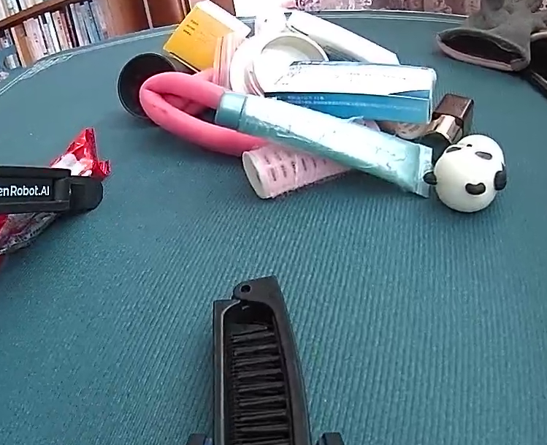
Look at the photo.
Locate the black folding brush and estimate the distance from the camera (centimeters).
[264, 426], 11 cm

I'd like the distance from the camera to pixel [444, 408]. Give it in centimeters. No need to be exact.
12

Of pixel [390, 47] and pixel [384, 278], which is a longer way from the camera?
pixel [390, 47]

